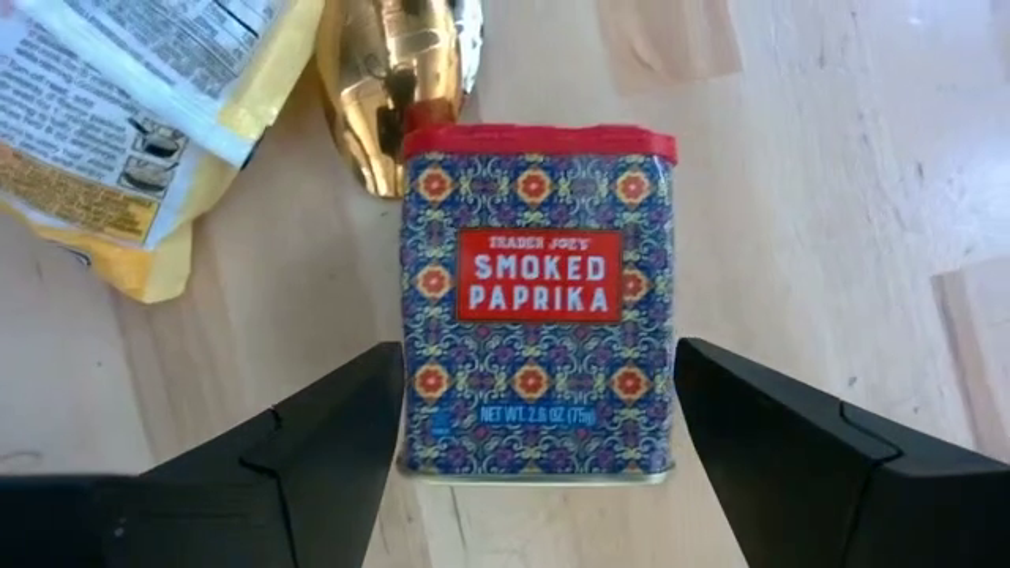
Q1. Ignoring left and right, is the smoked paprika tin at <538, 229> up or down from the red lid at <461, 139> in the picture?
1: down
2: up
A1. 1

Q2. Would a 1.5 inches gap between the fingers be wide enough for the smoked paprika tin at <538, 229>?
1: No
2: Yes
A2. 1

